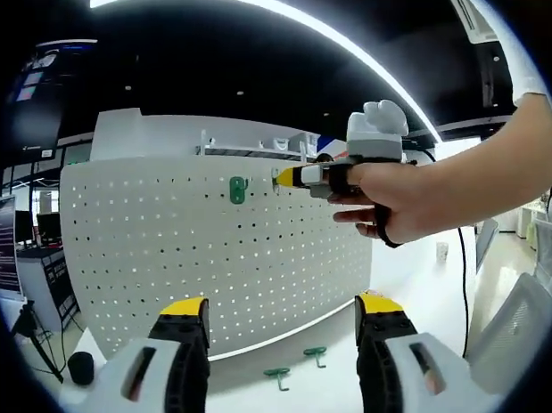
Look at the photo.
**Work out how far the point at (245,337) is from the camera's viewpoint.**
Close to 29.5 centimetres.

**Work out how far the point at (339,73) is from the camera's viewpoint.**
Close to 209.2 centimetres.

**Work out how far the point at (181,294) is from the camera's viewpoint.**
Close to 24.6 centimetres.

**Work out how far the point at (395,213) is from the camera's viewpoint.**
Close to 15.4 centimetres.

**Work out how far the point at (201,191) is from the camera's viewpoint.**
Close to 27.1 centimetres.

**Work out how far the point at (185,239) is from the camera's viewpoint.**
Close to 25.7 centimetres.

